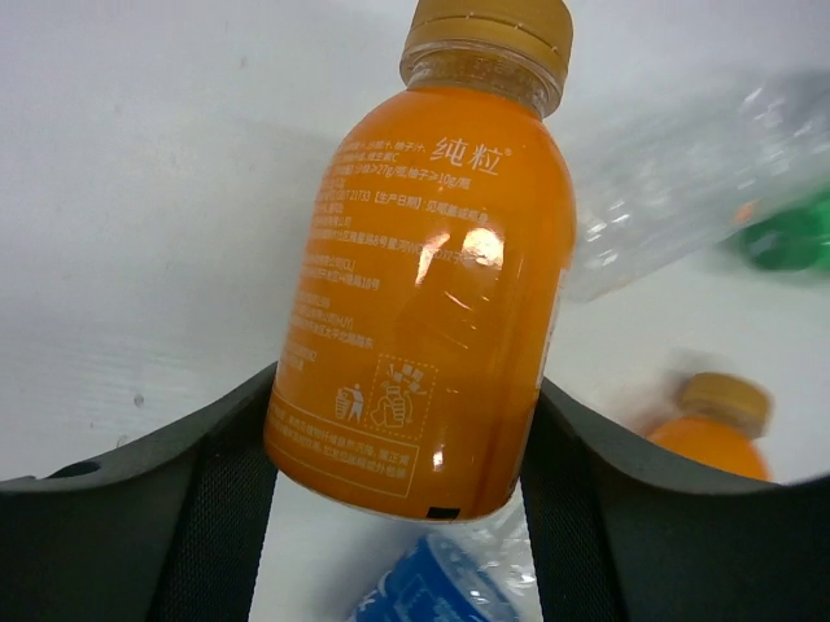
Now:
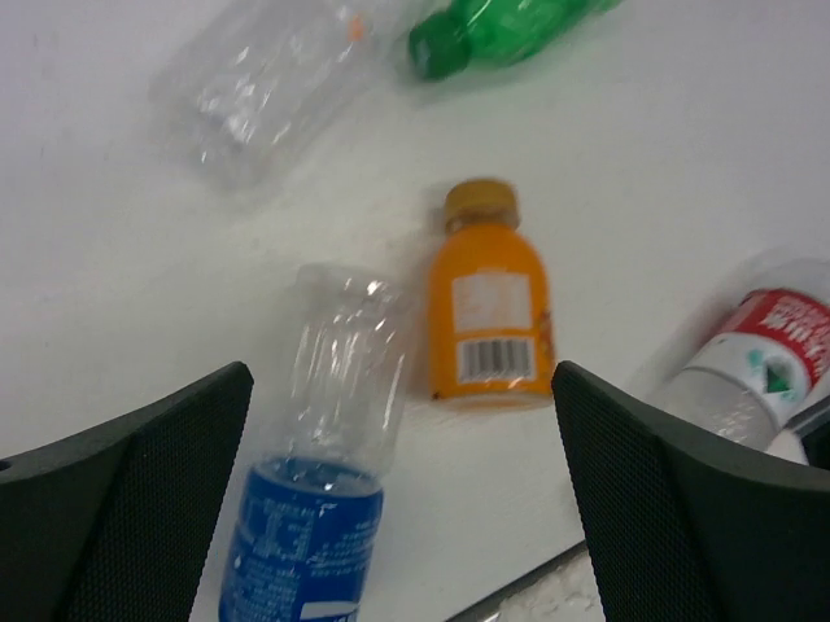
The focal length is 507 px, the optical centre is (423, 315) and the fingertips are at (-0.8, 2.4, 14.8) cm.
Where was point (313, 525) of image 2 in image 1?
out of view
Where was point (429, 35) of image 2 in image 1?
[784, 232]
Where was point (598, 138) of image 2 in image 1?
out of view
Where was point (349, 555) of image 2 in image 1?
out of view
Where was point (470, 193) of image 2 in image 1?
[726, 390]
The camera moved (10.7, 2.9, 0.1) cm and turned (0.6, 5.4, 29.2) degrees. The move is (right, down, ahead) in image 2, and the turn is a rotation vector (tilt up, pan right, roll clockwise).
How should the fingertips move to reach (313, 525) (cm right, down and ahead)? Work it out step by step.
Match in image 1: out of view, so can't triangulate
Depth by eye ≈ 19.9 cm
Right of the camera = (x − centre x) × depth / focal length = (313 − 423) × 19.9 / 507 = -4.3 cm
Down from the camera = (y − centre y) × depth / focal length = (525 − 315) × 19.9 / 507 = 8.2 cm
Offset = (right, down, depth) − fingertips = (-4.3, 8.2, 19.9) − (-0.8, 2.4, 14.8) = (-3.5, 5.8, 5.1) cm
Between the fingers? no
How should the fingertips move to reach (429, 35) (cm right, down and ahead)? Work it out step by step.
Match in image 1: (784, 232)
Lens distortion: small
With the camera's turn undone = (784, 232) rotated by (-0.6, -5.4, -29.2) degrees = (639, 97)
Disparity in x = 639 − 429 = 210 px
Pixels from centre = 639 − 423 = 216 px
Depth = (focal length × move right − pixels from centre × move ahead) / disparity = (507 × 10.7 − 216 × 0.1) / 210 = (5424.9 − 21.6) / 210 = 5403.3 / 210 = 25.7 cm
Right of the camera = (x − centre x) × depth / focal length = (429 − 423) × 25.7 / 507 = 0.3 cm
Down from the camera = (y − centre y) × depth / focal length = (35 − 315) × 25.7 / 507 = -14.2 cm
Offset = (right, down, depth) − fingertips = (0.3, -14.2, 25.7) − (-0.8, 2.4, 14.8) = (1.1, -16.6, 10.9) cm
Between the fingers? no
